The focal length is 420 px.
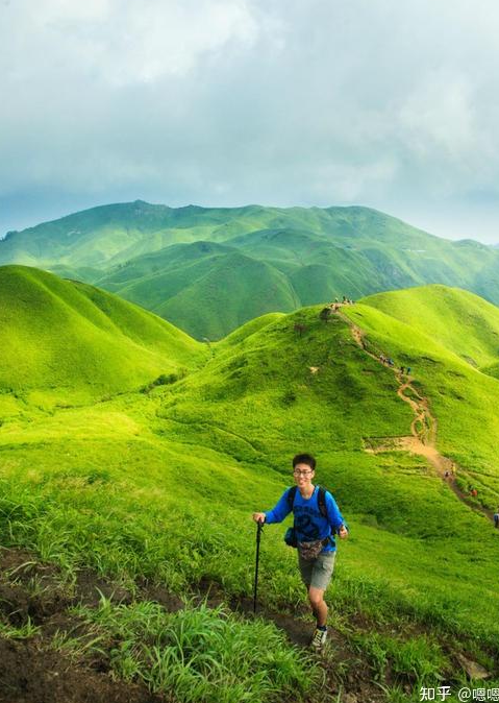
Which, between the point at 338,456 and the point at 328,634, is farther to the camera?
the point at 338,456

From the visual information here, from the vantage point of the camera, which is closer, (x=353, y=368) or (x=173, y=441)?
(x=173, y=441)

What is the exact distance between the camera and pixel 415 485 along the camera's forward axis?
47.6 metres

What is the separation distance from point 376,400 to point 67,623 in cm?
6361

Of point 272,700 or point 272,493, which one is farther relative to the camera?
point 272,493

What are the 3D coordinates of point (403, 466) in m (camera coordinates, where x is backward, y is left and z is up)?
(-52.22, -19.09, -14.37)

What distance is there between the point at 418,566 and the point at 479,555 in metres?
8.31

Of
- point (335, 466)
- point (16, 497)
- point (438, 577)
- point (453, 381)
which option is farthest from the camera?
point (453, 381)

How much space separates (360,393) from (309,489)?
201ft

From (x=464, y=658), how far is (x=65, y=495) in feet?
38.9

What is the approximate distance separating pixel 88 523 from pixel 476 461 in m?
53.1

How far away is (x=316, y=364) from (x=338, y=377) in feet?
18.4

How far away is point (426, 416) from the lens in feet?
206

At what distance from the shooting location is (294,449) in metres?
58.3

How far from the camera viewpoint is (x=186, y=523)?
1460 cm

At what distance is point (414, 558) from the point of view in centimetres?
3273

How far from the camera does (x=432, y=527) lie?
133 ft

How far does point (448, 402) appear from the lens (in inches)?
2624

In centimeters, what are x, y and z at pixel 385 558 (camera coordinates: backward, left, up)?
(-3081, -997, -1516)

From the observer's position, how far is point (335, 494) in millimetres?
47734

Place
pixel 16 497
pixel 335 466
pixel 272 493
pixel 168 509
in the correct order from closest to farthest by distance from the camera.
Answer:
pixel 16 497 < pixel 168 509 < pixel 272 493 < pixel 335 466

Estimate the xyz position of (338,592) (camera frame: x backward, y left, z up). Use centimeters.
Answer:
(-1207, -253, -692)

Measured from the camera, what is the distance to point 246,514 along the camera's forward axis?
26972 millimetres
